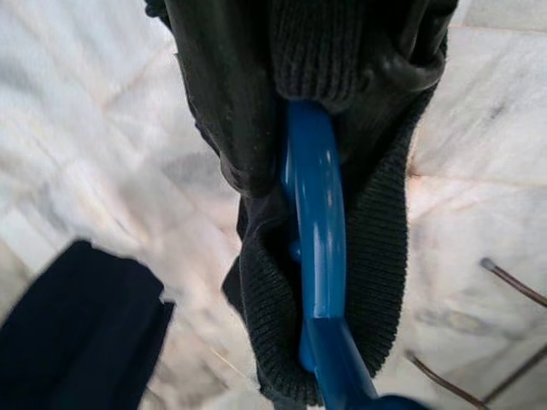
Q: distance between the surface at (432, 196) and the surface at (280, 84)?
~86.2 centimetres
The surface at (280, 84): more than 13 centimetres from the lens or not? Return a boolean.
false
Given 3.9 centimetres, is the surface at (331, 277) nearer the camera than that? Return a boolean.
false
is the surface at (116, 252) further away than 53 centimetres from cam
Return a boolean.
true
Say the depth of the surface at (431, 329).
~105.7 centimetres
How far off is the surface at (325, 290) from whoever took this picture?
~7.8 centimetres
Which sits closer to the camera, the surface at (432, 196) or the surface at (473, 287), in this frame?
the surface at (432, 196)
